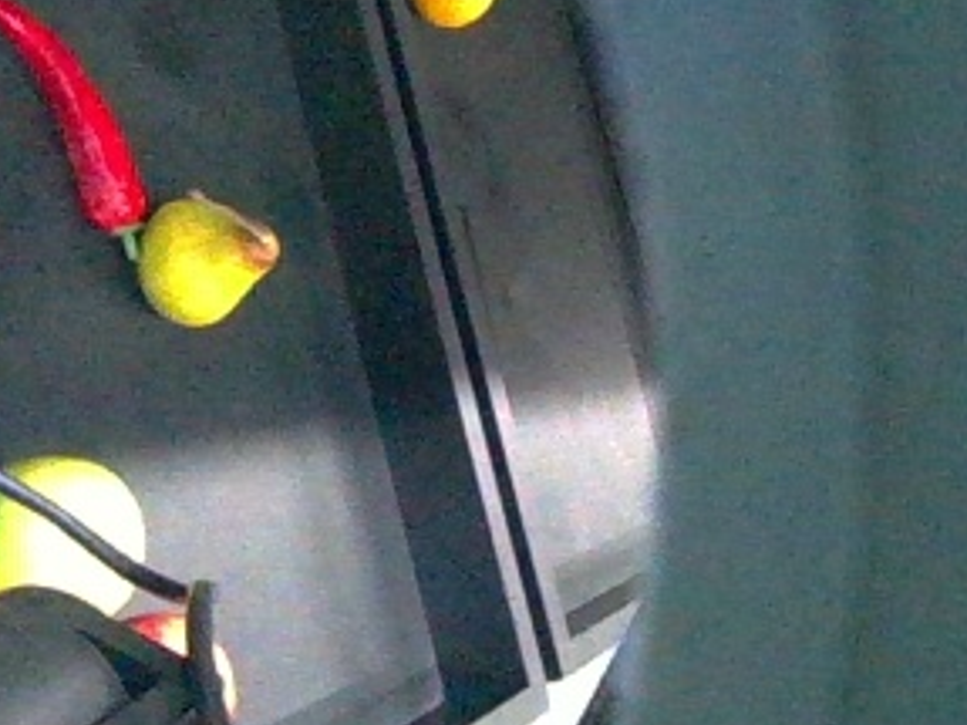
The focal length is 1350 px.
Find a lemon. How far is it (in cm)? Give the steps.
Pixel: (207, 257)
Endpoints: (153, 306), (237, 214)
Size in the image = √((237 − 153)² + (306 − 214)²) = 125 px
Actual size ≈ 6.9 cm
Distance = focal length × actual size / size in the image = 1350 × 6.9 / 125 = 74.5 cm
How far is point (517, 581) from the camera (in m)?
0.91
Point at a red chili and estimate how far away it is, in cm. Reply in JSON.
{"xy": [109, 183], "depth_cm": 72.0}
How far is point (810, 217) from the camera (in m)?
0.08
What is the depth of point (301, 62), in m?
0.96
